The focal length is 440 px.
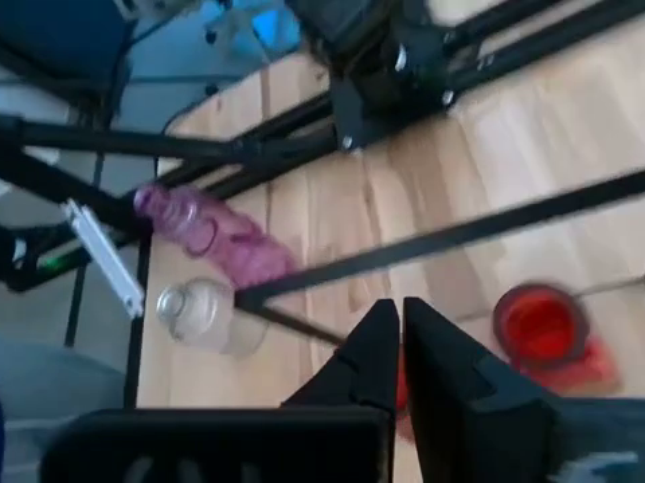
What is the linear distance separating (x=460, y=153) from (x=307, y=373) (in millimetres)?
245

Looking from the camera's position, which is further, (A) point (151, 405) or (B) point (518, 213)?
(A) point (151, 405)

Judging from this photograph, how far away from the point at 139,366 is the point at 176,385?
2.72 inches

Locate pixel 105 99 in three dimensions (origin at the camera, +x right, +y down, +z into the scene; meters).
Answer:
(-1.307, -0.858, 2.731)

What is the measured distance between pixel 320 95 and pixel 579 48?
0.261 metres

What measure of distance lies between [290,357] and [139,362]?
0.697 feet

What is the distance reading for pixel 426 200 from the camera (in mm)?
395

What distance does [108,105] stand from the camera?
2688 millimetres

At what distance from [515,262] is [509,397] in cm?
30.2

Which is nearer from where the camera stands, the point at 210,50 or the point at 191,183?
the point at 191,183

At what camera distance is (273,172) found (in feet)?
1.657

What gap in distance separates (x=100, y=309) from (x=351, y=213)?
193.3 cm

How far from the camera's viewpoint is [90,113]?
277.7 cm

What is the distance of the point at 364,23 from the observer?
0.337m

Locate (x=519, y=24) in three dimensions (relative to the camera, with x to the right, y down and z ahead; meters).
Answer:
(0.192, -0.212, 0.409)

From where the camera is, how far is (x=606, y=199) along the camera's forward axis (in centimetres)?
15.0

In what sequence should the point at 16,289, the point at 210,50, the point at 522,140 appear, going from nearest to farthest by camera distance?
1. the point at 522,140
2. the point at 16,289
3. the point at 210,50

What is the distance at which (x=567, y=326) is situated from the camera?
0.540ft

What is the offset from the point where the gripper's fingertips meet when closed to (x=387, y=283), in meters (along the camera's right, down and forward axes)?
(0.039, 0.019, 0.277)

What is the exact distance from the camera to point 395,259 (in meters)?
0.186

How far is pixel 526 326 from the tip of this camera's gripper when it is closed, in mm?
94

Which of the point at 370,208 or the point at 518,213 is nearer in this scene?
the point at 518,213

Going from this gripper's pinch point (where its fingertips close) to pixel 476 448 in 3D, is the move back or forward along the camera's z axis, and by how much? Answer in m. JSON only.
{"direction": "back", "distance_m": 0.054}

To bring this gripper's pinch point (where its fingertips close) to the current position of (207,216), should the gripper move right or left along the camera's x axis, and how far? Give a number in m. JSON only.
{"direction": "left", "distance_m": 0.117}

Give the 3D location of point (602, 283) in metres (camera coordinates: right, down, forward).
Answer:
(0.200, 0.030, 0.295)

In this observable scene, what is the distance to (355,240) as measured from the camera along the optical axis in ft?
1.381

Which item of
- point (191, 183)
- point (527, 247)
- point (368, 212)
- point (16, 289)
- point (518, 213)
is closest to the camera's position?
point (518, 213)
